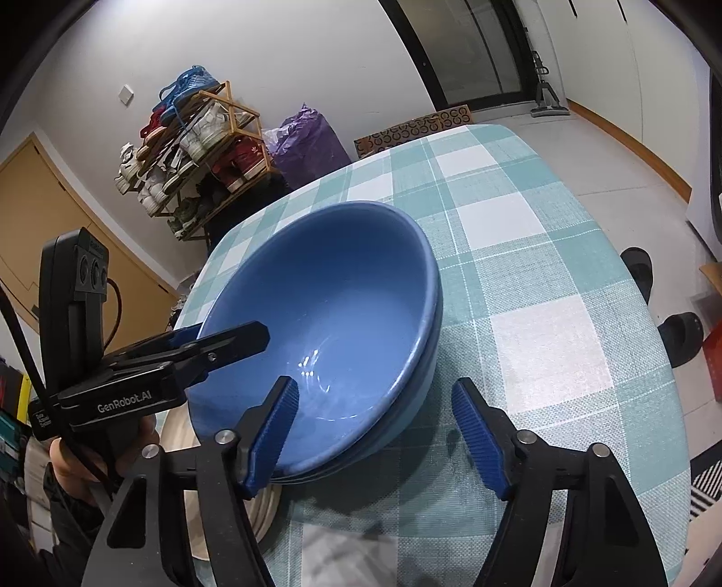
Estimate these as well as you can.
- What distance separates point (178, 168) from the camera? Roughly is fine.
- 780 mm
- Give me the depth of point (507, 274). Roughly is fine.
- 211 mm
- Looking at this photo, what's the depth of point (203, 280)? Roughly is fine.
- 525 mm
